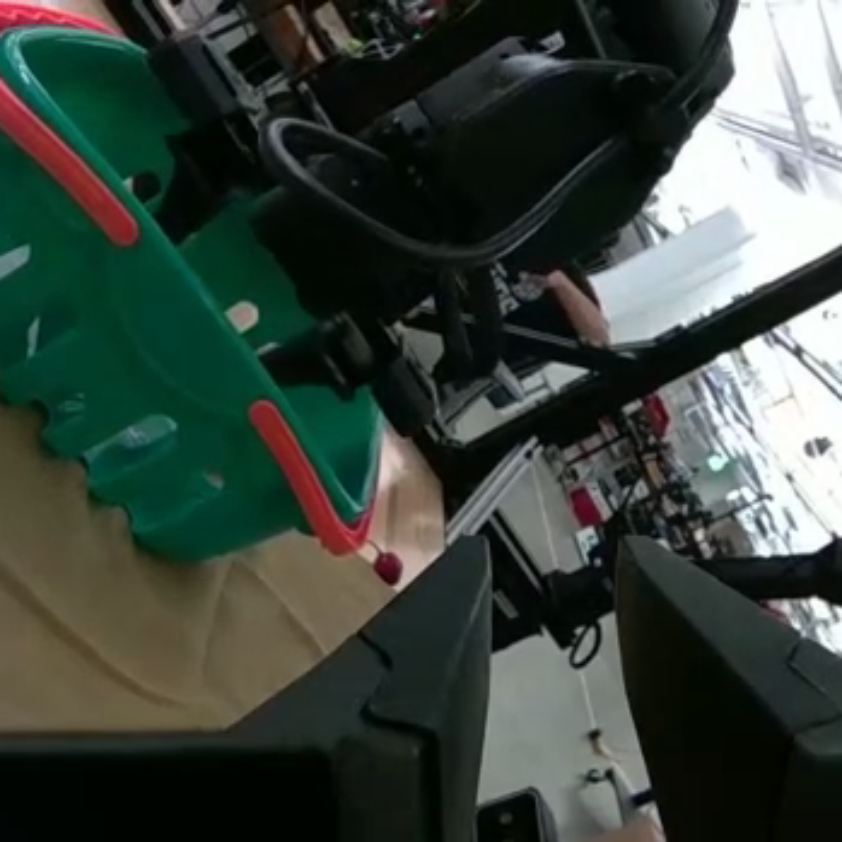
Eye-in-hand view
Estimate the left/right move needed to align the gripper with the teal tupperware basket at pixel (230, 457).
110 millimetres left.
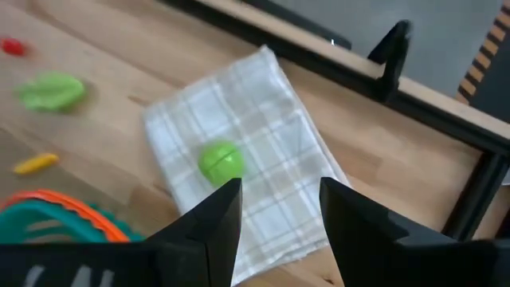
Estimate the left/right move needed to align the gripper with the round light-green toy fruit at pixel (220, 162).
55 millimetres left.
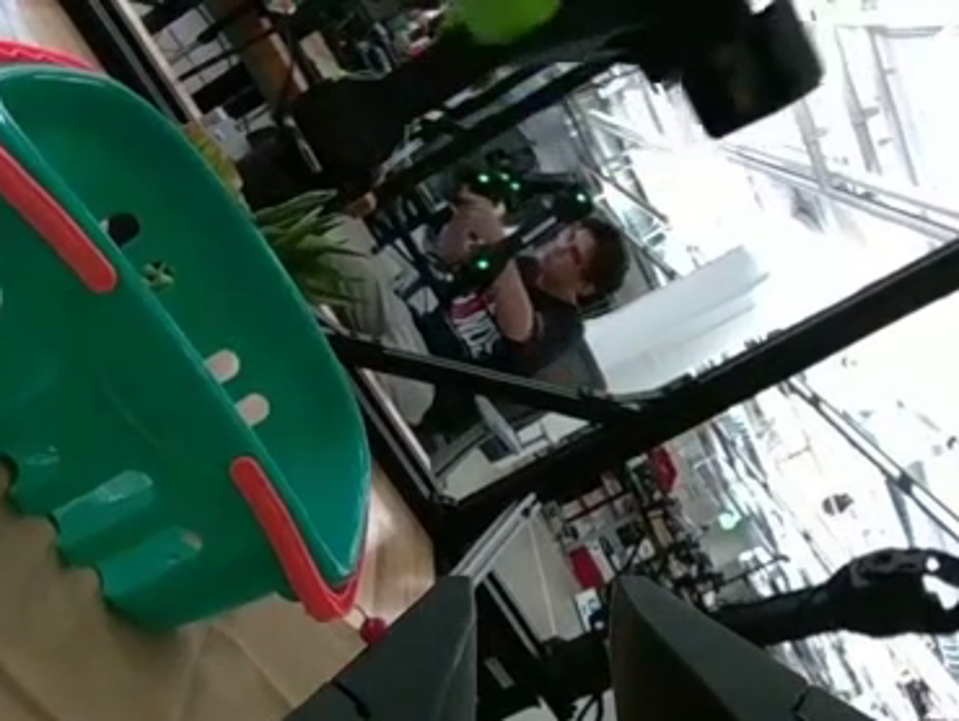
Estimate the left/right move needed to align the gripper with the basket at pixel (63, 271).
138 millimetres left.
